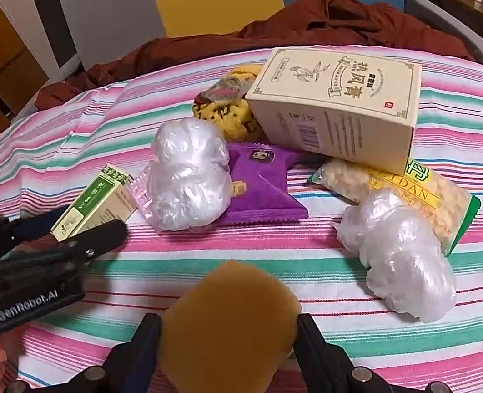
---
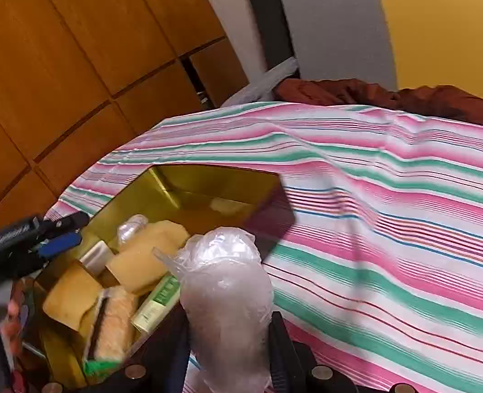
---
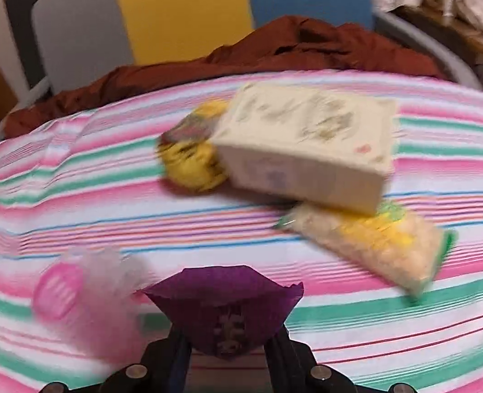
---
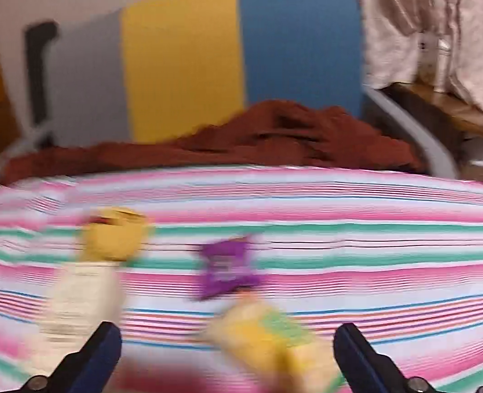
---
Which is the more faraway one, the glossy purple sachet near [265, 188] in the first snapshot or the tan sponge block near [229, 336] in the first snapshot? glossy purple sachet
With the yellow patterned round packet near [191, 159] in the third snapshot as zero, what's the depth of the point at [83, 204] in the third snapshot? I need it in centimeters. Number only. 5.0
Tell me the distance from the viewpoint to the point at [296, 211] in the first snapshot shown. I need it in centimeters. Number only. 16.2
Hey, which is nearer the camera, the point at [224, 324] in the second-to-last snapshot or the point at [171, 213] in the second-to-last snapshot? point at [224, 324] in the second-to-last snapshot
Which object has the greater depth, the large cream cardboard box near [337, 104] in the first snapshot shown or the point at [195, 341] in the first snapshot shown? large cream cardboard box near [337, 104] in the first snapshot shown
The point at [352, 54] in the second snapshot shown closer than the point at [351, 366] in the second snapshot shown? no
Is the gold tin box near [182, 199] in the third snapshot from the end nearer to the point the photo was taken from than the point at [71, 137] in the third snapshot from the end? yes
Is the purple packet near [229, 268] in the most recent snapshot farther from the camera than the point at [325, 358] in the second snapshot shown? yes
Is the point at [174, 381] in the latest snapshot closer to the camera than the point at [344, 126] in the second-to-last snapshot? no
